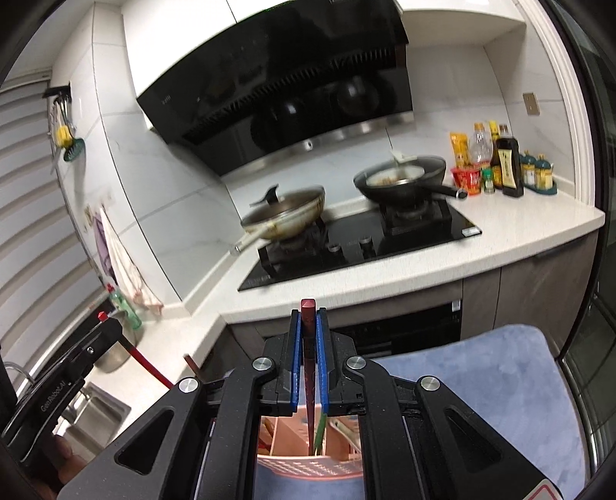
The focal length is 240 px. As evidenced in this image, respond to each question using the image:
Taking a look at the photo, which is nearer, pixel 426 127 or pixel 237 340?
pixel 237 340

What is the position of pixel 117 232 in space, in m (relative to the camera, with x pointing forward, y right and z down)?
(0.612, -0.654, -0.090)

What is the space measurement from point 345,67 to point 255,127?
1.352 feet

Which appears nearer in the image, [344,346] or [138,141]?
[344,346]

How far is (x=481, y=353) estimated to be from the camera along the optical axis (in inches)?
12.27

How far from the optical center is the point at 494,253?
0.438m

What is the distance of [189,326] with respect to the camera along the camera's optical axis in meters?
0.655

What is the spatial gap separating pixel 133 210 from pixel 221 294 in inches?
16.18

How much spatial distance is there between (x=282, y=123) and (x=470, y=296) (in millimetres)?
854

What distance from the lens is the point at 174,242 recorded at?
0.724 metres

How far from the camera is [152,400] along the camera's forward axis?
0.392 m

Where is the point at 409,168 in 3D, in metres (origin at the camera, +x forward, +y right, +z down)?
(0.750, 0.353, -0.319)

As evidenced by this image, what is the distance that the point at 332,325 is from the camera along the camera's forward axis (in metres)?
0.624

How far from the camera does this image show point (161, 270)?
0.650 m

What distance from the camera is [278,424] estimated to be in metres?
0.239

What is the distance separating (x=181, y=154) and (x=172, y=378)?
82.6 centimetres

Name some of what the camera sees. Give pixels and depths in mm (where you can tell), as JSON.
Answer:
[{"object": "green utensil", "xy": [319, 434]}, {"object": "caddy", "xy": [308, 463], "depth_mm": 185}]

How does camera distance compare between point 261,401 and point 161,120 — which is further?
point 161,120
